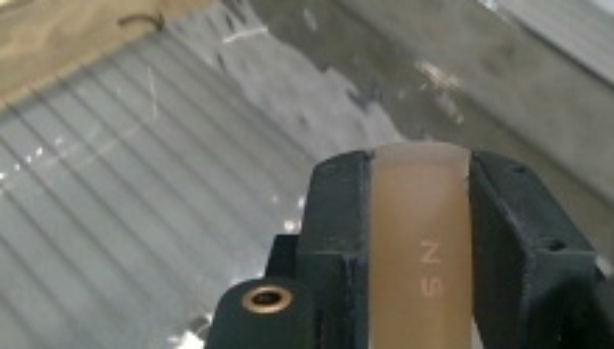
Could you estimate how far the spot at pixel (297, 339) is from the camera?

Close to 0.06 metres.

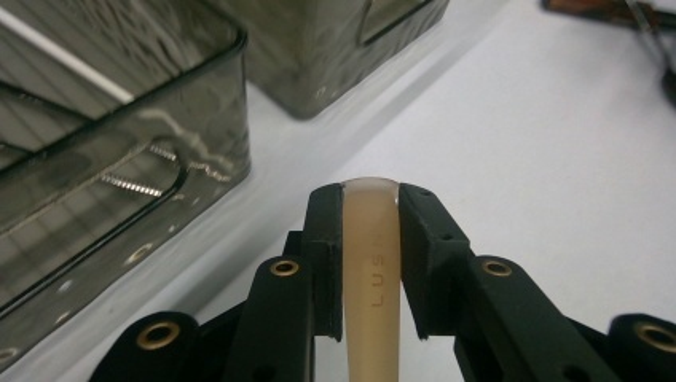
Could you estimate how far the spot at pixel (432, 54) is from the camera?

Close to 0.23 metres.

